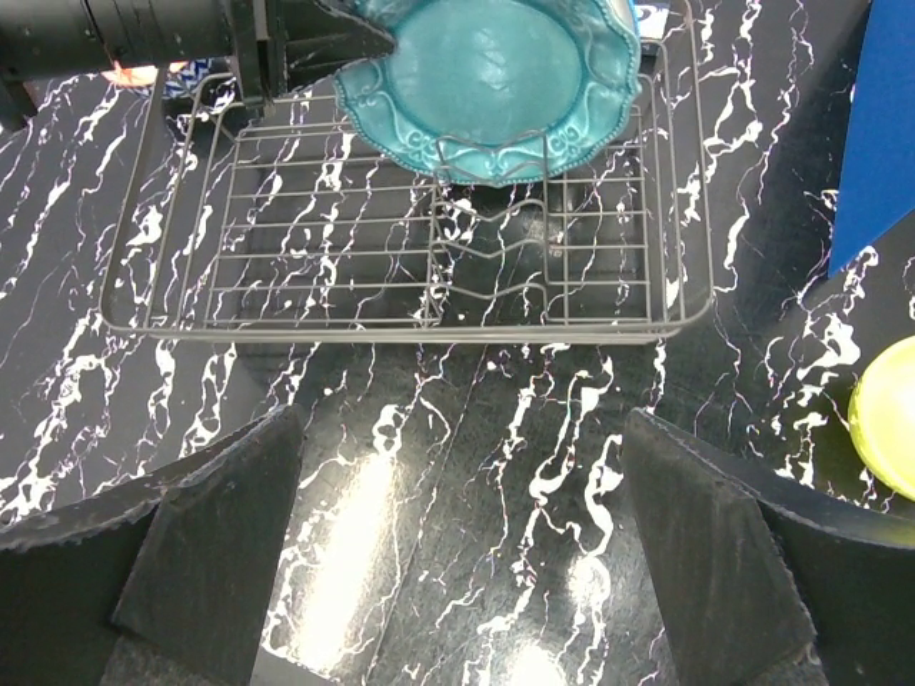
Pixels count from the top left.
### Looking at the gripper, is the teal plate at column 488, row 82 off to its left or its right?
right

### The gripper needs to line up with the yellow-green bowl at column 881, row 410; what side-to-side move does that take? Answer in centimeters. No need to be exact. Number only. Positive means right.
28

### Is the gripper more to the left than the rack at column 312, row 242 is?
No.

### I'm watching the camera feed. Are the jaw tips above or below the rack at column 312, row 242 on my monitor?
Below.

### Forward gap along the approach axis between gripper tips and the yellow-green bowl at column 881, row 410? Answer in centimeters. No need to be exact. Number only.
13

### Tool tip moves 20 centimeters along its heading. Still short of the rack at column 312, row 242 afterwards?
Yes.

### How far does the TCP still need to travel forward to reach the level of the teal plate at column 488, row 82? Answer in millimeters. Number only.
304

